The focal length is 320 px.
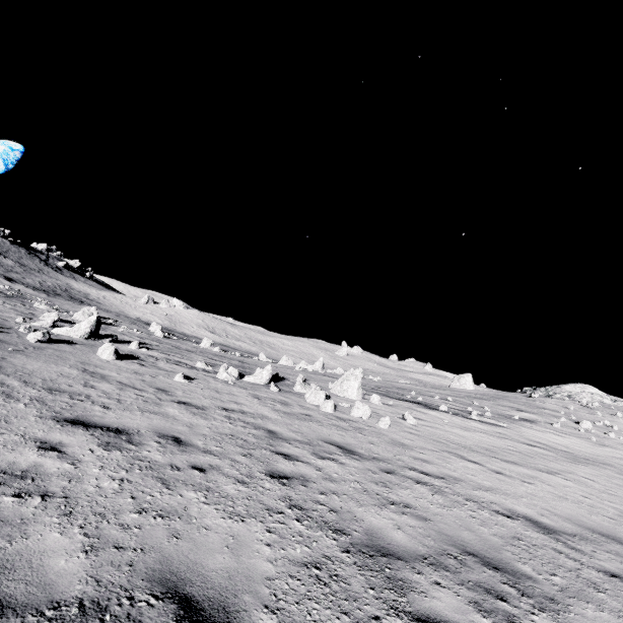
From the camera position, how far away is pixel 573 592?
4.44m

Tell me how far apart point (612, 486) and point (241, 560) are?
13.2 m

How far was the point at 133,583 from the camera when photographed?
2942mm

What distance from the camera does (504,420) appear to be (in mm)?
18692

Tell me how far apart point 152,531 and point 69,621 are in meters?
1.22

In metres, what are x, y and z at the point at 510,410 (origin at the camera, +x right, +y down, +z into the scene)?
(13.91, 6.96, 22.53)

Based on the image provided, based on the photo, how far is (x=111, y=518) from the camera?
3.72 m

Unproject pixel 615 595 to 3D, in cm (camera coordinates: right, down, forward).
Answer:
(433, 405, 460)

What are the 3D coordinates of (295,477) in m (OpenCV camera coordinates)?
(-0.29, 3.07, 5.98)

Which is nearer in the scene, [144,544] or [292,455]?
[144,544]

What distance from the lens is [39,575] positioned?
2.79 m

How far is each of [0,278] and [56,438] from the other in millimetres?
54011

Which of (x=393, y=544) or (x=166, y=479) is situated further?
(x=166, y=479)

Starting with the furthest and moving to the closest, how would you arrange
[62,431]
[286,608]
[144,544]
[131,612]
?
[62,431] > [144,544] > [286,608] > [131,612]

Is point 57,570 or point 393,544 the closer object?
point 57,570

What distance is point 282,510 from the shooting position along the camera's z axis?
15.6 feet

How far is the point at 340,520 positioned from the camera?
4.88 metres

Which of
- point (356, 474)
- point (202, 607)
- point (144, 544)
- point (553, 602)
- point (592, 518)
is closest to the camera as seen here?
point (202, 607)

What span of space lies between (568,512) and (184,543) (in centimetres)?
848

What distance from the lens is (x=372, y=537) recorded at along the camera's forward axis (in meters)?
4.62

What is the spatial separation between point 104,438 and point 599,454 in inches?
806

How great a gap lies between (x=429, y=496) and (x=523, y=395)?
108 feet

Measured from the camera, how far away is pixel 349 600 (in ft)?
11.0
